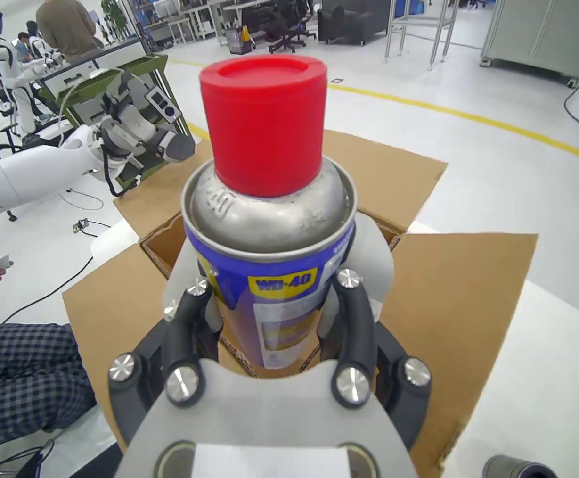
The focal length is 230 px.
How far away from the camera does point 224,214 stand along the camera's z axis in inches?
2.69

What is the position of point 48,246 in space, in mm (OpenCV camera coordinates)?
(-1744, 62, 1423)

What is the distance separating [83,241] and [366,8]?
4.787 metres

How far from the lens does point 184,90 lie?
9.466 feet

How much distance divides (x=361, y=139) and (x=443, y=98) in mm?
2690

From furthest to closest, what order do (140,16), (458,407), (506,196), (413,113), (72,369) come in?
(140,16), (413,113), (506,196), (72,369), (458,407)

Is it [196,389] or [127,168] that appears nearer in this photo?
[196,389]

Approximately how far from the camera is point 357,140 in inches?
14.12

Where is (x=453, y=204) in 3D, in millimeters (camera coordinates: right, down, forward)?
(1017, -212, 1394)

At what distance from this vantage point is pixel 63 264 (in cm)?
130.8

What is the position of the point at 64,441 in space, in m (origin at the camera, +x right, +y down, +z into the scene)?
(-0.598, 0.549, 0.504)

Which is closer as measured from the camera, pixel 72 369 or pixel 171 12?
pixel 72 369

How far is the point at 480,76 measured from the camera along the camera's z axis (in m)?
2.452

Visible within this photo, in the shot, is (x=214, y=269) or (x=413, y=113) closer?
(x=214, y=269)

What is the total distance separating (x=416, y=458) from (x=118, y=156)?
20.21 inches

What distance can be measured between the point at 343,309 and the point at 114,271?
34.5 centimetres

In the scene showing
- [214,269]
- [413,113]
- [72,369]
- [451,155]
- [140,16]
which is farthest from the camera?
[140,16]

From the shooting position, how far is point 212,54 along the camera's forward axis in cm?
382.4

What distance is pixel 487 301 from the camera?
0.162 meters

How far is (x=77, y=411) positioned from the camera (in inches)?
20.30

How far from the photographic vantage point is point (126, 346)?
0.233 meters

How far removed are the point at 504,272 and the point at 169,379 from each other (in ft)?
0.732

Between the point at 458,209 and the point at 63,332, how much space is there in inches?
75.75
